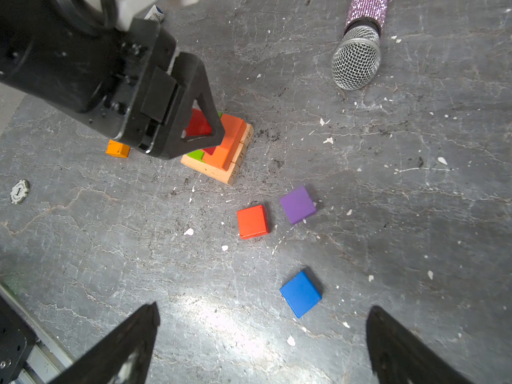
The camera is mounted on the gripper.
Q1. For avoiding the glitter-handled microphone, which lateral direction is correct for the gripper?
A1. left

Q2. After a forward step of 7 cm, would the gripper's fingertips sit short of the purple cube near <297, 203>? Yes or no?
A2. Yes.

Q3. Which way, right or left, must a person slide the blue cube near <301, 295> in this image to put it in line with the gripper?
A3. left

Q4. The gripper stays where it is. In which sideways direction in the picture should the purple cube near <297, 203> be moved to line up with it?
A4. left

